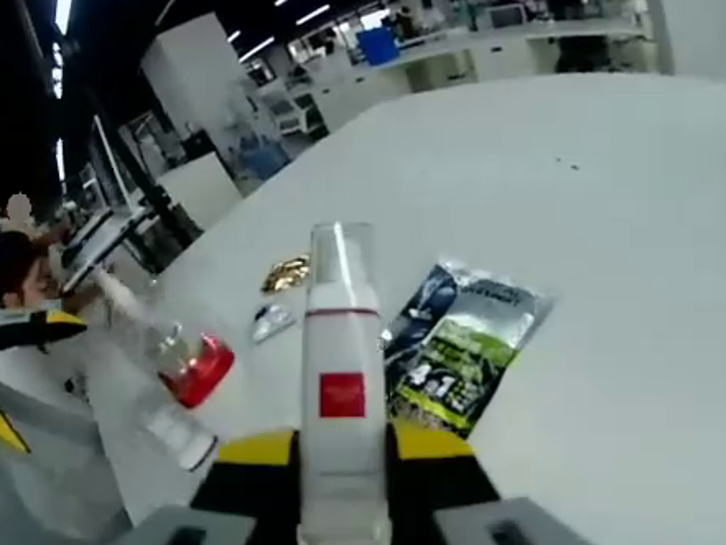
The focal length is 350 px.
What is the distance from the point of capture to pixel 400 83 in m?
2.58

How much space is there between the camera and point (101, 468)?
287 mm

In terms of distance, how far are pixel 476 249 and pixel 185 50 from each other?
487.0cm

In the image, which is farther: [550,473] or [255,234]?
[255,234]

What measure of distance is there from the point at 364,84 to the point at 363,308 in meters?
2.85

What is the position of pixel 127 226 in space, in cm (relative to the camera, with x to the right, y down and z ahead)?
(-50.7, -10.0, 61.8)

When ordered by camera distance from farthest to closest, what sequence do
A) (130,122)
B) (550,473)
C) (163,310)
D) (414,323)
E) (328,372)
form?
1. (130,122)
2. (163,310)
3. (414,323)
4. (550,473)
5. (328,372)

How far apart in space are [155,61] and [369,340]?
5179mm

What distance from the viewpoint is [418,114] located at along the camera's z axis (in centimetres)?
78.5

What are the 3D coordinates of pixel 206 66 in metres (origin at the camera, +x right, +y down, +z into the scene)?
(-2.031, -2.727, 3.633)

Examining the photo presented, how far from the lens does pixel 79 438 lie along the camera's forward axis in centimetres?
31.1

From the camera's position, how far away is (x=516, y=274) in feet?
0.92

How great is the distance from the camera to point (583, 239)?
0.27m

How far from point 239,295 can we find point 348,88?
2.70 meters

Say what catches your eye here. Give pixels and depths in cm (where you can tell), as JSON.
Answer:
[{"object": "green sachet", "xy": [458, 340], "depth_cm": 25.0}, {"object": "clear-capped bottle", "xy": [341, 371]}]

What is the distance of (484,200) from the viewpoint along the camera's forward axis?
385 mm

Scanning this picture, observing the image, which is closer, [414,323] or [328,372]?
[328,372]

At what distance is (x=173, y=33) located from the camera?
10.617ft
